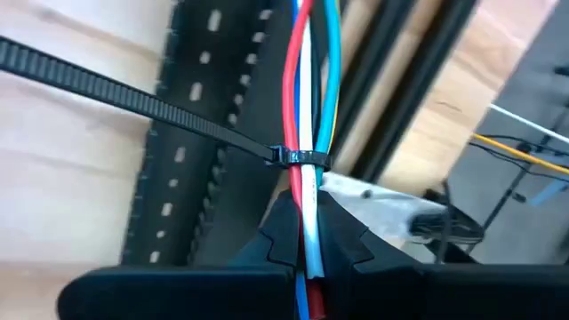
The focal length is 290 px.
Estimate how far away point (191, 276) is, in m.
0.034
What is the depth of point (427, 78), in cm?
23.5
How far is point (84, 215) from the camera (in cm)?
21.4
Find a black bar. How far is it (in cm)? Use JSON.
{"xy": [451, 17], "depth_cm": 22.2}
